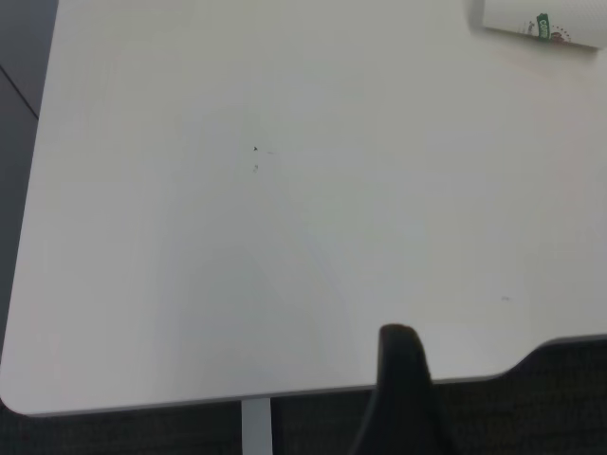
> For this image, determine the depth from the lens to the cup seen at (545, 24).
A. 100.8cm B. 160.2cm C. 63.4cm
C. 63.4cm
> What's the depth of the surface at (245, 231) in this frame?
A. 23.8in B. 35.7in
A. 23.8in
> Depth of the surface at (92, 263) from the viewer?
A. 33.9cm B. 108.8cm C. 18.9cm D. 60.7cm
D. 60.7cm
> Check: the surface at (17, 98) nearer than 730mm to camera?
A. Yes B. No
B. No
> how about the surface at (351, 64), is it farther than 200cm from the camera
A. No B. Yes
A. No
